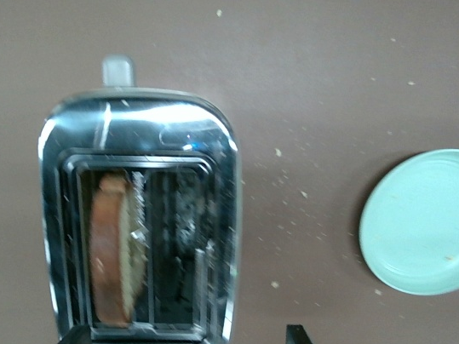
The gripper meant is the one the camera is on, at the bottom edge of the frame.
quick check: the bread slice left or right of the tool tip left
Lining up with the plate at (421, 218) — what's the left/right and up/down move for the gripper (cm)? Roughly is fine. 29 cm right, 2 cm up
How much approach distance remains between the fingertips and the bread slice (cm)? Roughly is fine. 5 cm
Range to the plate (cm)? Roughly is fine. 44 cm
